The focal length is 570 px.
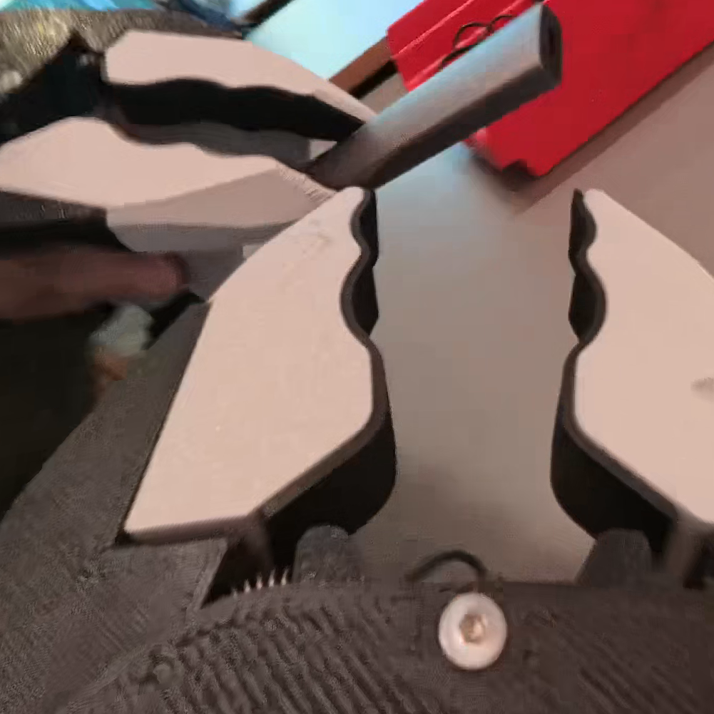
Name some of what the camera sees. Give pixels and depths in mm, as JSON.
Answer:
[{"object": "red bin", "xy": [661, 6], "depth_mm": 299}]

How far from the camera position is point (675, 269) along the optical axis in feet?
0.295

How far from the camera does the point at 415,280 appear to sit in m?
0.391

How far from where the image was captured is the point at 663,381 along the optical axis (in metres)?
0.074

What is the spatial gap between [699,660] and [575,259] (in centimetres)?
7.9

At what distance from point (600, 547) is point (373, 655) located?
0.080ft

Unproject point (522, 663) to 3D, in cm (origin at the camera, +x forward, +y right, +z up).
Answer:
(5.3, 1.5, -2.5)

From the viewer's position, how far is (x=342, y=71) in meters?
0.723

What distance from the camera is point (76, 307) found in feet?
0.785

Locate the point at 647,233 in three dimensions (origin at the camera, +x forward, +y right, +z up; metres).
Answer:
(0.098, 0.055, 0.023)

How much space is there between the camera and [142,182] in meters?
0.148

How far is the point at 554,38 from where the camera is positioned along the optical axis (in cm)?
10.4

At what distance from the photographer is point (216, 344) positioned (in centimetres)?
9.1
